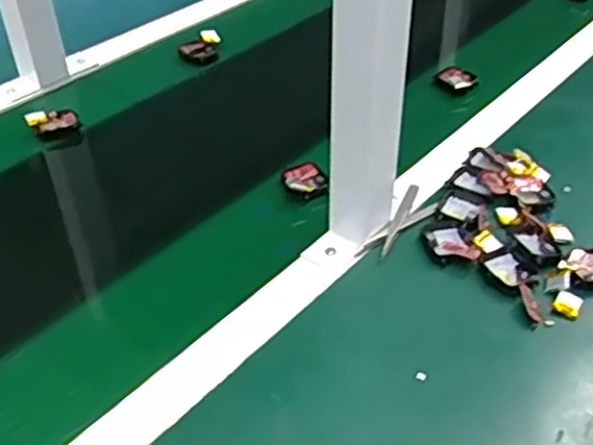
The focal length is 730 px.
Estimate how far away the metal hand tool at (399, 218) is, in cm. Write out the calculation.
Opposite edges: (417, 185), (360, 255)
True size across the view ~ 7.9 cm
Size in pixels = sqrt((417 - 360)**2 + (255 - 185)**2) = 90 px
Distance = focal length * true size / size in pixels = 730 * 7.9 / 90 = 64.1 cm
